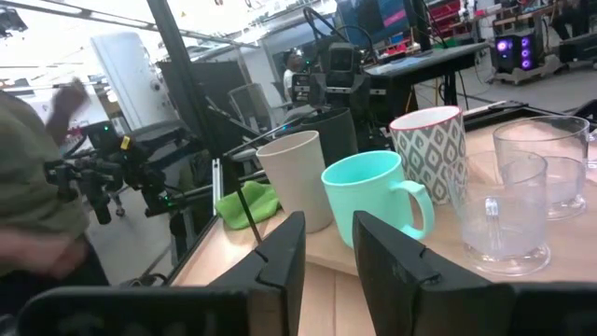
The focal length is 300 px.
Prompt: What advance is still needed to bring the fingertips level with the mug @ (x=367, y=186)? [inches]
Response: Roughly 6.5in

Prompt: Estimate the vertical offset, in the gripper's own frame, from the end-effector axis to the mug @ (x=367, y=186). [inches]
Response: 2.3in down

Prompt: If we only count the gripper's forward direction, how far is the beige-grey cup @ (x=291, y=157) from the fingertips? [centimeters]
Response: Roughly 24.8cm

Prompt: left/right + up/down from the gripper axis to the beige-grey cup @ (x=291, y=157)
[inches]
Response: 0.8in left, 2.2in down

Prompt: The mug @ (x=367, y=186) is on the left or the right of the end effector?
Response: Right

